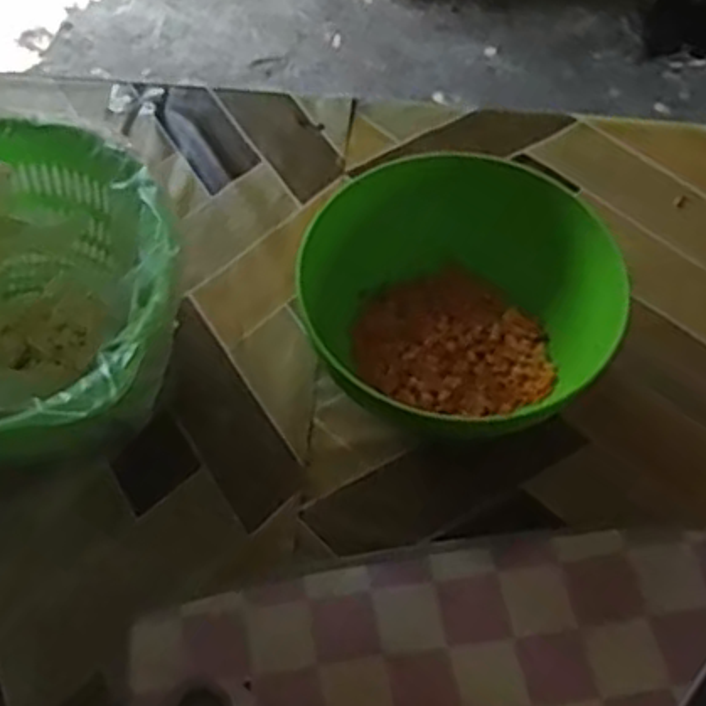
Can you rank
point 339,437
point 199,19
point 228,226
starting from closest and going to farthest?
point 339,437 < point 228,226 < point 199,19

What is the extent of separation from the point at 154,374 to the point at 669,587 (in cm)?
30.9

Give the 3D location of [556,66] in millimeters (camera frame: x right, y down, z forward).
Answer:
(447, -639, 2164)

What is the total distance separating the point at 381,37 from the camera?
7.216 feet

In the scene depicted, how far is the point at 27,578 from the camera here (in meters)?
0.545

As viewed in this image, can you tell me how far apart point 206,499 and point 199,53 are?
69.93 inches

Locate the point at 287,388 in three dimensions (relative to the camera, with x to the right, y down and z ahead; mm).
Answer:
(-44, 23, 621)

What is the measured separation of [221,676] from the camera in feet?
1.707

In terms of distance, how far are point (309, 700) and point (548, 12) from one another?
2.037m

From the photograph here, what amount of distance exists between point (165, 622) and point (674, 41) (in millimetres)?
2163

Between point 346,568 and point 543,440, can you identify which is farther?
point 543,440

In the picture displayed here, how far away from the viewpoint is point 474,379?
609 millimetres

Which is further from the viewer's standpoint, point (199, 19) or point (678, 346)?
point (199, 19)

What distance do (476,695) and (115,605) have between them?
7.98 inches

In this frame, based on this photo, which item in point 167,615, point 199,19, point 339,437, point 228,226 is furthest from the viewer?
point 199,19

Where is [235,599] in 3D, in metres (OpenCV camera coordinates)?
(-0.068, 0.140, 0.543)

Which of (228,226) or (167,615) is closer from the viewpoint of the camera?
(167,615)

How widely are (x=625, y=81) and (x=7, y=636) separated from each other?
6.318 feet

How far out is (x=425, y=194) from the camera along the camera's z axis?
0.614m

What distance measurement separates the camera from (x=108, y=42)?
214.8cm

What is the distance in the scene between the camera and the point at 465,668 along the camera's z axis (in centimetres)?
53.2

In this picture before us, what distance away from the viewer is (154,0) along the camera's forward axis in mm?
2233

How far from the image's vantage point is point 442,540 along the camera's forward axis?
56.9 centimetres
